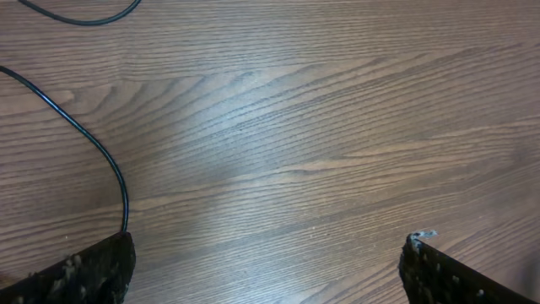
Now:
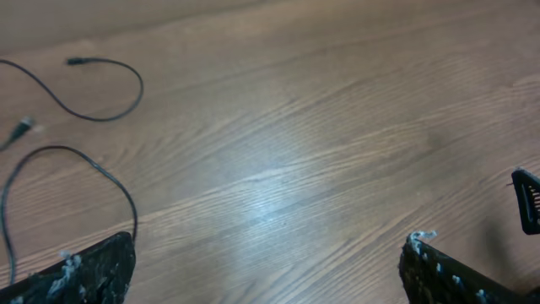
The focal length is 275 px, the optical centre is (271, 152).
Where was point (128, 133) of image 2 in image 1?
[119, 57]
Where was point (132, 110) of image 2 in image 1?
[129, 14]
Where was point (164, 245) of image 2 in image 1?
[166, 245]
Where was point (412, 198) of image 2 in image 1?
[472, 222]
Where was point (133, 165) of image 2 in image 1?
[126, 118]
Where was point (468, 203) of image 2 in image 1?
[523, 234]
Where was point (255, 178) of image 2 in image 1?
[304, 168]
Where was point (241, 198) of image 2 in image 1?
[281, 193]
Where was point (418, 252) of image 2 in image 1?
on the gripper
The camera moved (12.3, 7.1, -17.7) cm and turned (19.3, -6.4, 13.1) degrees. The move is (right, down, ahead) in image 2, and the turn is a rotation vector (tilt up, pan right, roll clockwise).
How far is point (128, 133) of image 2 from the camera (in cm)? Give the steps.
In image 1: (119, 57)
Lens distortion: small
With the camera's turn undone = (119, 57) rotated by (-19.3, 6.4, -13.1) degrees = (156, 185)
Parallax in y = 185 − 133 = 52 px
Pixels from centre = 185 − 152 = 33 px
Depth = (focal length × move down − pixels from centre × move ahead) / parallax = (275 × 7.1 − 33 × (-17.7)) / 52 = (1952.5 − (-584.1)) / 52 = 2536.6 / 52 = 48.8 cm
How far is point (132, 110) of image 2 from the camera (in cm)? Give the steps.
In image 1: (129, 14)
Lens distortion: small
With the camera's turn undone = (129, 14) rotated by (-19.3, 6.4, -13.1) degrees = (162, 147)
Parallax in y = 147 − 110 = 37 px
Pixels from centre = 147 − 152 = -5 px
Depth = (focal length × move down − pixels from centre × move ahead) / parallax = (275 × 7.1 − (-5) × (-17.7)) / 37 = (1952.5 − 88.5) / 37 = 1864 / 37 = 50.4 cm
